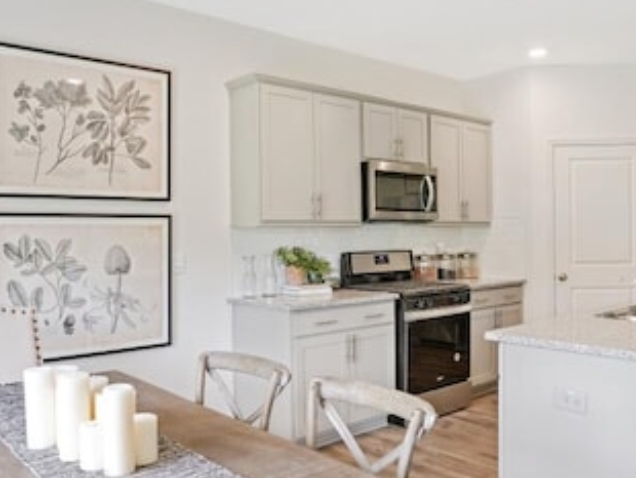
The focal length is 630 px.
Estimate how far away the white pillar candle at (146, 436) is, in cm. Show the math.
Endpoints: (145, 411), (147, 466)
Real size ≈ 12.8 cm
Size in pixels = √((147 − 145)² + (466 − 411)²) = 55 px
Depth = focal length × real size ÷ size in pixels = 630 × 12.8 ÷ 55 = 146.6 cm
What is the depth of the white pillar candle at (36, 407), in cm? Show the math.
Endpoints: (38, 366), (38, 450)
Real size ≈ 21.2 cm
Size in pixels = 450 − 366 = 84 px
Depth = focal length × real size ÷ size in pixels = 630 × 21.2 ÷ 84 = 159.0 cm
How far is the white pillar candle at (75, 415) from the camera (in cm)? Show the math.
Endpoints: (72, 368), (72, 462)
Real size ≈ 22.6 cm
Size in pixels = 462 − 368 = 94 px
Depth = focal length × real size ÷ size in pixels = 630 × 22.6 ÷ 94 = 151.5 cm
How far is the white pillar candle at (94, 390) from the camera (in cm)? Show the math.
Endpoints: (100, 374), (92, 420)
Real size ≈ 12.1 cm
Size in pixels = √((100 − 92)² + (420 − 374)²) = 47 px
Depth = focal length × real size ÷ size in pixels = 630 × 12.1 ÷ 47 = 162.2 cm
